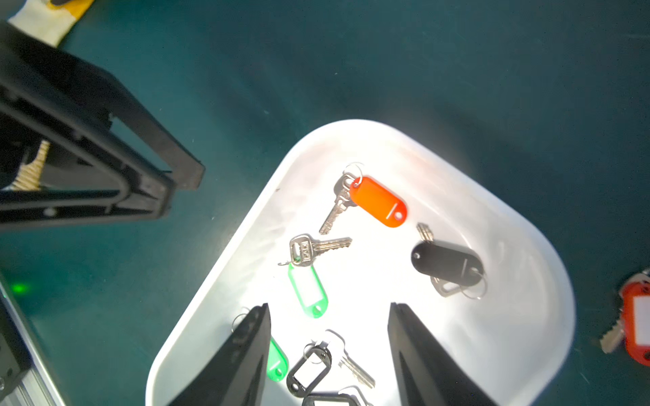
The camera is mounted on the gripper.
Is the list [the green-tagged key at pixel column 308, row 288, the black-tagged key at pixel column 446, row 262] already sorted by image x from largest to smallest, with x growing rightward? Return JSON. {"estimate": "no"}
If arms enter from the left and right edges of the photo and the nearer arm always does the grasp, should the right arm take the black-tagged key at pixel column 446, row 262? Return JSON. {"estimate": "yes"}
